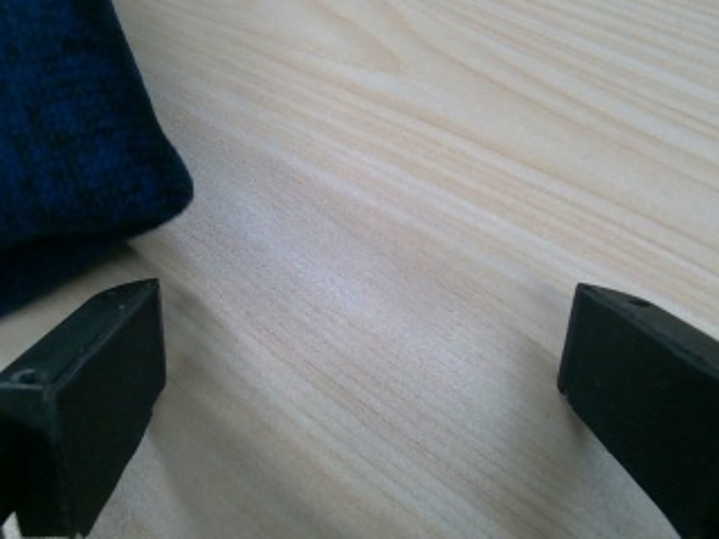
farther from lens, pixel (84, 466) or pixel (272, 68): pixel (272, 68)
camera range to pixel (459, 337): 11.1 centimetres
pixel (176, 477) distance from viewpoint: 9.2 centimetres
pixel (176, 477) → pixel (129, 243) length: 5.6 centimetres
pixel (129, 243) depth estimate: 11.4 centimetres
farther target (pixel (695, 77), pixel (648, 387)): pixel (695, 77)
